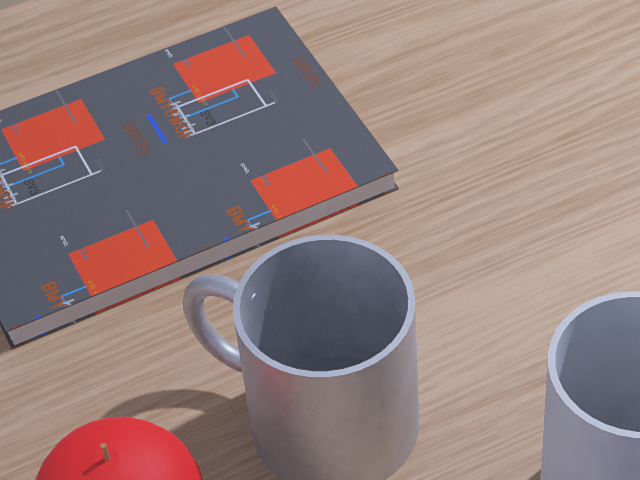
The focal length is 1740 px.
Query: Point (216, 428) is how far from the mug near (321, 329)?
[A] 3.3 cm
[B] 6.9 cm
Result: B
Query: farther from camera: point (121, 370) or point (300, 1)?
[A] point (300, 1)
[B] point (121, 370)
Result: A
Query: Estimate how far the book near (172, 171) lies from point (281, 416) in the physical scene.
[A] 14.0 cm
[B] 20.4 cm
Result: B
Query: how far away is point (106, 194) from point (540, 302)
[A] 11.8 cm
[B] 91.5 cm
[C] 23.4 cm
[D] 46.2 cm
Result: C
Query: What's the distance to the mug near (321, 329) from the camera position?
[A] 45.9 cm
[B] 83.1 cm
[C] 150.3 cm
[D] 25.4 cm
Result: B
Query: Point (106, 194): less than 130 cm from camera?
[A] Yes
[B] No
Result: A
Query: In this picture, how far from the camera is the book near (172, 171)?
[A] 273.6 cm
[B] 158.7 cm
[C] 92.1 cm
Result: C
